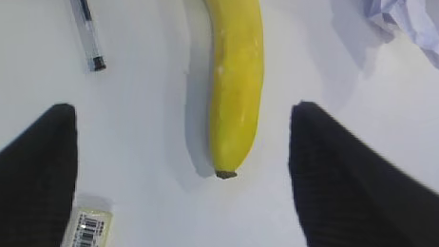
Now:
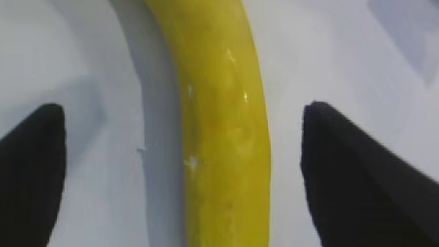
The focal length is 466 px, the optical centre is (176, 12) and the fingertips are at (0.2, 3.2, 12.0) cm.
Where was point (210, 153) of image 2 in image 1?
[231, 64]
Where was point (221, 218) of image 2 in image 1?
[233, 98]
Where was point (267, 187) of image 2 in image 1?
[261, 91]
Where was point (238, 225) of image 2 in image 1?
[242, 103]
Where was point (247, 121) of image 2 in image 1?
[255, 52]
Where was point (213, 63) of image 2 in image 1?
[238, 18]
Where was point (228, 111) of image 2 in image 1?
[244, 44]
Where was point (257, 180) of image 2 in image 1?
[256, 83]
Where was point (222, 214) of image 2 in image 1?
[234, 97]
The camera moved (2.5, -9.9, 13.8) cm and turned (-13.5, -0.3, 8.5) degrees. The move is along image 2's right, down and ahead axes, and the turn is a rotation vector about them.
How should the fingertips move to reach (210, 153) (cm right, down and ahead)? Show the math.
In image 1: (231, 64)
Lens distortion: small
Without the rotation = (231, 64) rotated by (13.5, 0.3, -8.5) degrees = (233, -55)
Disparity in y = -55 − 153 = -208 px
Pixels from centre = -55 − 12 = -67 px
Depth = (focal length × move down − pixels from centre × move ahead) / disparity = (466 × (-9.9) − (-67) × 13.8) / (-208) = (-4613.4 − (-924.6)) / (-208) = -3688.8 / (-208) = 17.7 cm
Right of the camera = (x − centre x) × depth / focal length = (210 − 176) × 17.7 / 466 = 1.3 cm
Down from the camera = (y − centre y) × depth / focal length = (153 − 12) × 17.7 / 466 = 5.4 cm
Offset = (right, down, depth) − fingertips = (1.3, 5.4, 17.7) − (0.2, 3.2, 12.0) = (1.1, 2.2, 5.7) cm
Between the fingers? no
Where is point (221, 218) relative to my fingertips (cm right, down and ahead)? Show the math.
In image 1: (233, 98)
Lens distortion: small
Without the rotation = (233, 98) rotated by (13.5, 0.3, -8.5) degrees = (239, -22)
Disparity in y = -22 − 218 = -240 px
Pixels from centre = -22 − 12 = -34 px
Depth = (focal length × move down − pixels from centre × move ahead) / disparity = (466 × (-9.9) − (-34) × 13.8) / (-240) = (-4613.4 − (-469.2)) / (-240) = -4144.2 / (-240) = 17.3 cm
Right of the camera = (x − centre x) × depth / focal length = (221 − 176) × 17.3 / 466 = 1.7 cm
Down from the camera = (y − centre y) × depth / focal length = (218 − 12) × 17.3 / 466 = 7.6 cm
Offset = (right, down, depth) − fingertips = (1.7, 7.6, 17.3) − (0.2, 3.2, 12.0) = (1.5, 4.4, 5.3) cm
Between the fingers? no
